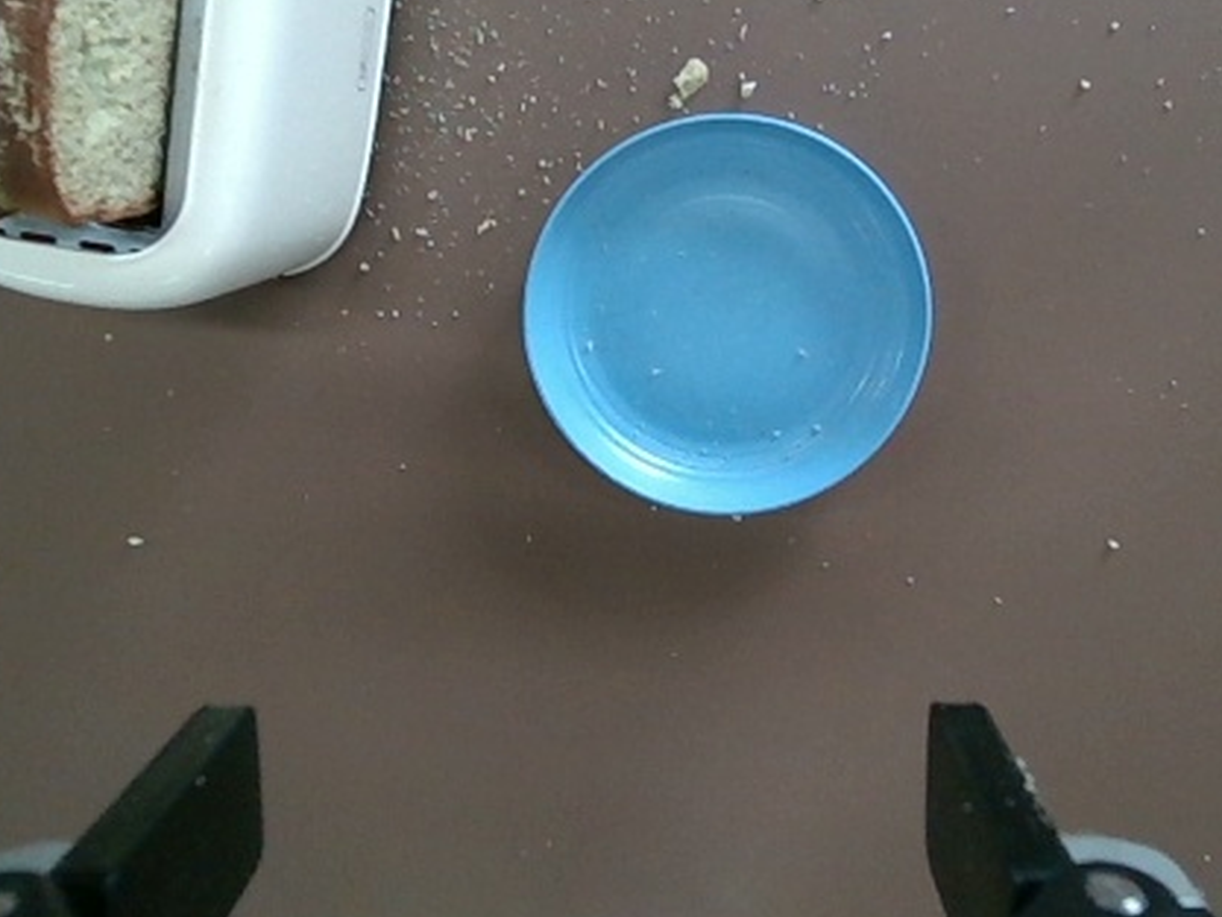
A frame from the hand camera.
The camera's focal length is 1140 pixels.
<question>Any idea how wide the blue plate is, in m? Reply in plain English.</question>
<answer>Best guess: 0.196 metres.</answer>
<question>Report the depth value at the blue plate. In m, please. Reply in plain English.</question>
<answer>Around 0.568 metres.</answer>
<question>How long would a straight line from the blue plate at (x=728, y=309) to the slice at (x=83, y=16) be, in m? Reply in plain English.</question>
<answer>Close to 0.319 metres.</answer>
